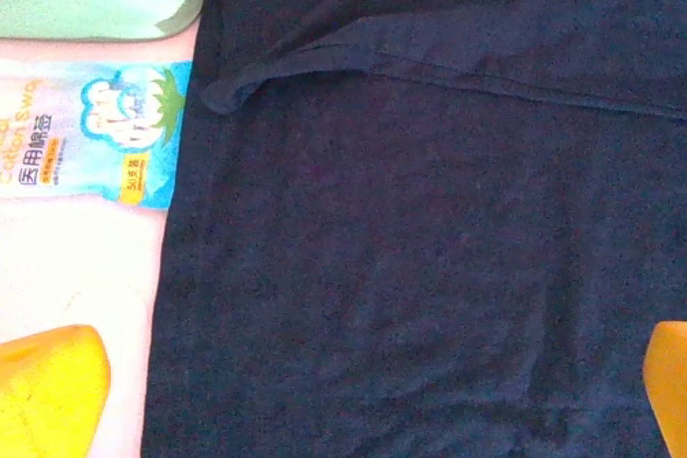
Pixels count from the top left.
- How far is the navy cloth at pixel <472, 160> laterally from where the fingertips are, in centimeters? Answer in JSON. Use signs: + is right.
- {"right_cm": 6.0}
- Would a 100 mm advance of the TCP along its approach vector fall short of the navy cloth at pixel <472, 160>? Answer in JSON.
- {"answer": true}
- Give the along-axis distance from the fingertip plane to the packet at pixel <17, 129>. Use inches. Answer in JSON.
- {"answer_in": 8.6}
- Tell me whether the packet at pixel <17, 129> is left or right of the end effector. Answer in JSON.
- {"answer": "left"}
